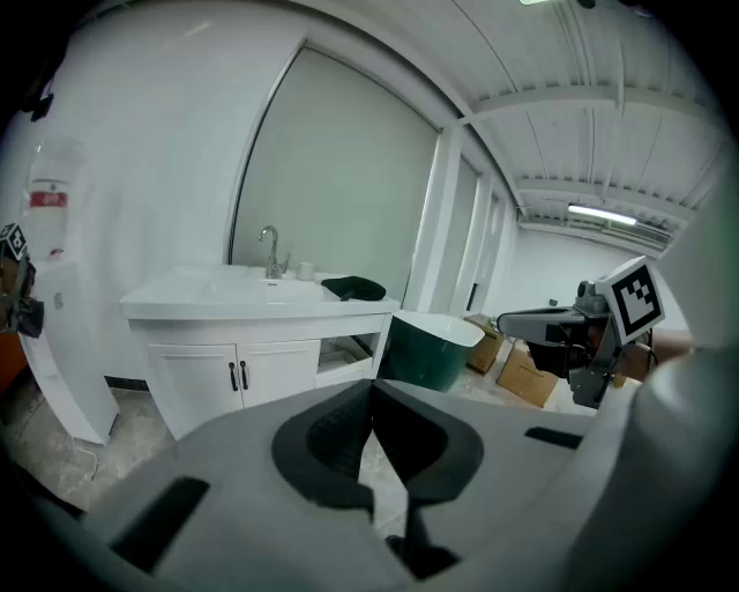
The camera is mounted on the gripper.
The spot at pixel (499, 360) to the spot at pixel (346, 224), how far? Use centimeters.
It comes to 268 centimetres.
Relative to the camera, is the spot at pixel (497, 390) nearer than the spot at pixel (276, 389)? Answer yes or no.
No
Quick one: depth of the spot at pixel (346, 224)? Use centimeters.
123 centimetres from the camera.
